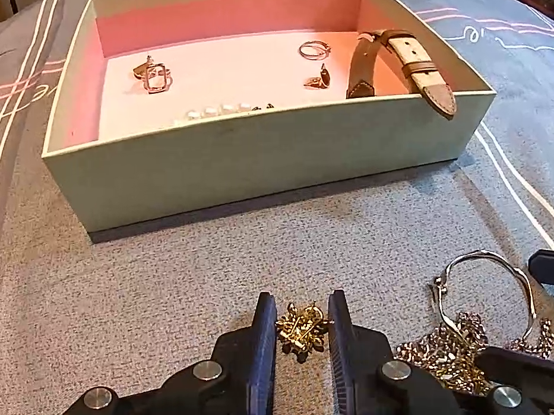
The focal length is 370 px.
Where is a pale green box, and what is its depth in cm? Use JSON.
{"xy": [243, 148], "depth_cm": 13.3}
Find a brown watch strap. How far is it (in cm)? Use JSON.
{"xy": [413, 60], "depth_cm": 14.4}
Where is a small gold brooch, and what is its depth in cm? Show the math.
Location: (300, 330)
Edges: (287, 306), (315, 351)
Span in the image = sqrt((315 - 287)^2 + (351 - 306)^2) = 53 px
True span: about 1.9 cm
Distance from the camera = focal length * true span / span in the image = 370 * 1.9 / 53 = 13.3 cm
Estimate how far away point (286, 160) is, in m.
0.147
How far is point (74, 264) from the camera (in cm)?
13.0
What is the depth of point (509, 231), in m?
0.166
